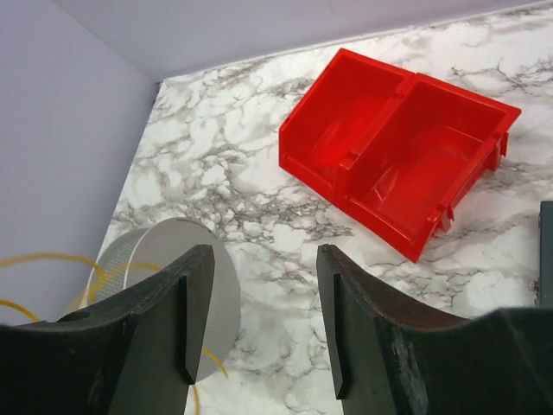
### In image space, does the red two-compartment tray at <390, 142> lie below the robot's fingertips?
No.

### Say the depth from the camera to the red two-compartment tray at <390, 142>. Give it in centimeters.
It's about 42.1 cm away.

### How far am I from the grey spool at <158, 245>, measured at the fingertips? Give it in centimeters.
27.8 cm.

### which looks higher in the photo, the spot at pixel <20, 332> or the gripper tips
In the photo, the gripper tips appear higher than the spot at pixel <20, 332>.

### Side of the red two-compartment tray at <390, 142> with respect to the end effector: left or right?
Right.

